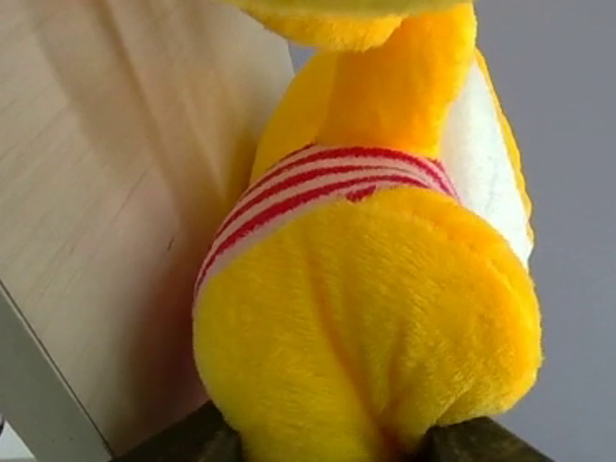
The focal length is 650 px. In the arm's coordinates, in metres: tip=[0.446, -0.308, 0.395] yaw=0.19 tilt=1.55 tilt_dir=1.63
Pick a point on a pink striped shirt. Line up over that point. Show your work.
Pink striped shirt: pixel (318, 174)
Spot straight below the gripper: (206, 383)
Error right in the picture ≈ -0.049 m, ignoring height (the point only appears right of the landing spot because of the viewpoint)
Error up in the picture ≈ 0.017 m
Picture right, in the arm's axes = (cos(yaw), sin(yaw)) = (cos(0.19), sin(0.19)) = (0.982, 0.189)
Picture up, in the arm's axes = (-sin(yaw), cos(yaw)) = (-0.189, 0.982)
Move = error right × picture right + error up × picture up = -0.049 × (0.982, 0.189) + 0.017 × (-0.189, 0.982) = (-0.051, 0.007) m
Target = tip + move = (0.446, -0.308) + (-0.051, 0.007) = (0.395, -0.301) m
Length of the move = √((-0.051)² + 0.007²) = 0.051 m
Already lined up (within 0.02 m)? 0.051 ≥ 0.02, so no
